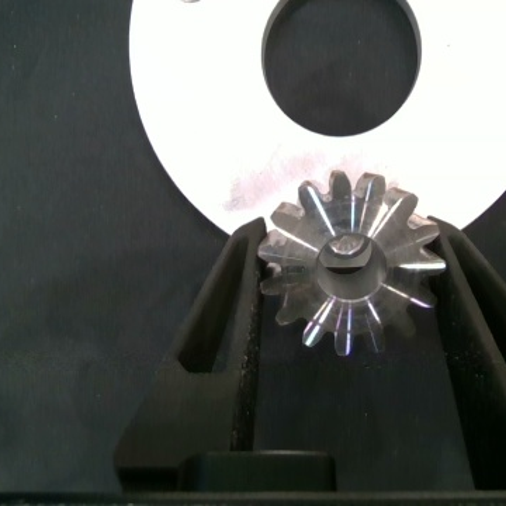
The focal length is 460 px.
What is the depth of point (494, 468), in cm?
7.6
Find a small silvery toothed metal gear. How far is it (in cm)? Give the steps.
Position in the image: (346, 255)
Edges: (331, 332), (375, 175)
Span in pixels = √((375 - 331)² + (332 - 175)²) = 163 px
True span ≈ 3.8 cm
Depth = focal length × true span / span in pixels = 460 × 3.8 / 163 = 10.7 cm
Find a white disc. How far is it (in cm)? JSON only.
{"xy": [450, 149], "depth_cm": 14.2}
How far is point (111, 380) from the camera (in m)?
0.179
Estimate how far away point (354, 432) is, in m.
0.173
